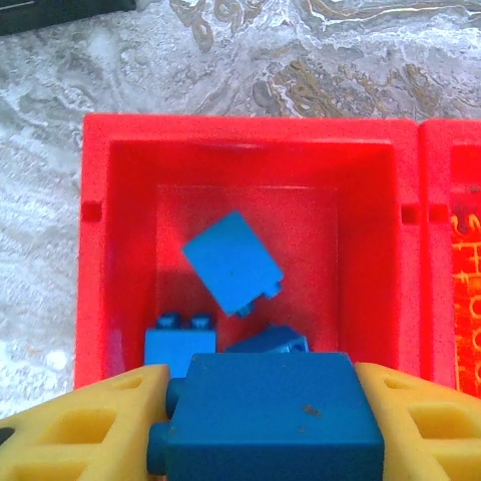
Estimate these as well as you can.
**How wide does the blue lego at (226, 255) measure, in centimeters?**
around 3.2 centimeters

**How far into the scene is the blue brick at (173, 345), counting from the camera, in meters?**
around 0.175 meters

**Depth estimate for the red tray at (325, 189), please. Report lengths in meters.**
around 0.215 meters

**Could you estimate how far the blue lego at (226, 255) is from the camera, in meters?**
around 0.179 meters

